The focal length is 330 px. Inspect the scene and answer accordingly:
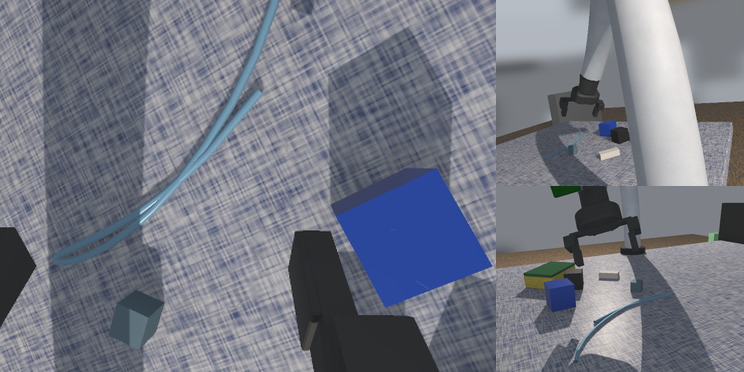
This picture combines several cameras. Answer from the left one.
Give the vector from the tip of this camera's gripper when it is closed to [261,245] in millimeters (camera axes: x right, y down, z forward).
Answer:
(37, 14, 83)

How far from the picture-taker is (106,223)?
209 millimetres

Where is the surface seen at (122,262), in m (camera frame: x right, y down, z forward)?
(-0.082, 0.050, 0.208)

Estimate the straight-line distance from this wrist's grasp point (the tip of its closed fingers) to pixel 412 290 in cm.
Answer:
10.2

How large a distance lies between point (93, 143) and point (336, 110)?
0.495 ft

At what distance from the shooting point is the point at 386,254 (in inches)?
5.36

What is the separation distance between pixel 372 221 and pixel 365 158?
0.050 metres

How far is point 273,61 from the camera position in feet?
0.596

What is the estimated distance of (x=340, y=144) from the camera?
0.583ft

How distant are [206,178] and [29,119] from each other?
0.133 m

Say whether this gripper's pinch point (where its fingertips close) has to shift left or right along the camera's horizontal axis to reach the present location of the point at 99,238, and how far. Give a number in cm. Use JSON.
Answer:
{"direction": "left", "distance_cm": 6.6}

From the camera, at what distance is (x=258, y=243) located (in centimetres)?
19.0

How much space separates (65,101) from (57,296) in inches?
5.25

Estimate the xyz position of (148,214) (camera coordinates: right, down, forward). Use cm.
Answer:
(-6.1, 1.7, 19.7)

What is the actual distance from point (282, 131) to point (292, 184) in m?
0.030

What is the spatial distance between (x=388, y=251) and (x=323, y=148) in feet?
0.218

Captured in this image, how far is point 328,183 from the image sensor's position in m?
0.180

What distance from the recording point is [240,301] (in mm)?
194

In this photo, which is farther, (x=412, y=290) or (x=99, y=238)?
(x=99, y=238)

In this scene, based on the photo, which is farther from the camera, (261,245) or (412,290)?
(261,245)

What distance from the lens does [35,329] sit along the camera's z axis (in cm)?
22.5

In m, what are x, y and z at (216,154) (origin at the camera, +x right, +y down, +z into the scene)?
(-0.019, -0.019, 0.191)

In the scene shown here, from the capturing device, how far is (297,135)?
7.15 inches
